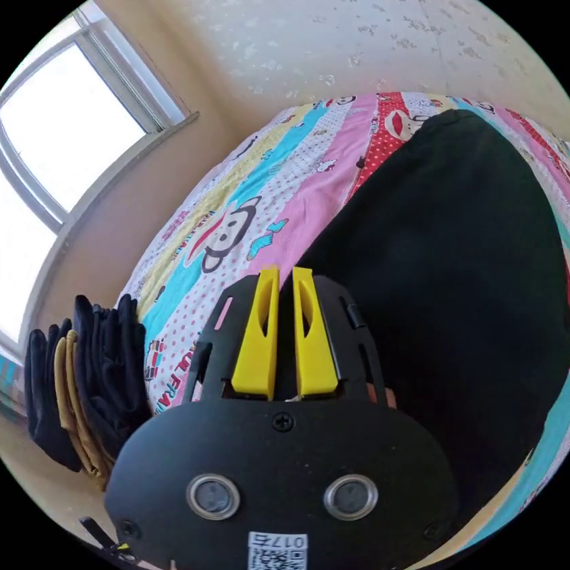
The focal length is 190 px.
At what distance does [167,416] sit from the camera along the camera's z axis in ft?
0.14

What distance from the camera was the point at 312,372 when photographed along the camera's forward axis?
65 millimetres

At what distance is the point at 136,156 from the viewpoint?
0.72 metres

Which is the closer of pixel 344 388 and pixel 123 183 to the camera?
pixel 344 388

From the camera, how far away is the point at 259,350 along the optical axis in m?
0.07

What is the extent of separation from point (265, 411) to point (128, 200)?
1239 mm

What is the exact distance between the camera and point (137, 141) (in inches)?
27.76

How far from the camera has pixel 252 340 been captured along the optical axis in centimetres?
7.5

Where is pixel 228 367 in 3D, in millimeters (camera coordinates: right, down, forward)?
(-21, 31, 65)

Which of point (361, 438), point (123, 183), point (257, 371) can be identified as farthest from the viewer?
point (123, 183)

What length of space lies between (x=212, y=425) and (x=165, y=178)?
4.179 feet

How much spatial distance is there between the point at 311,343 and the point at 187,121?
4.810ft

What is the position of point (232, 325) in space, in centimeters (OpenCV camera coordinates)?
(-2.3, 1.8, 8.0)

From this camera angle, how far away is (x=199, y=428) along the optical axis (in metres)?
0.04

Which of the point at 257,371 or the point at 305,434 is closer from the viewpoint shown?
the point at 305,434

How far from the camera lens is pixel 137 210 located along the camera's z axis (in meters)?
0.82

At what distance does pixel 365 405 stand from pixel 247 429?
0.04 m
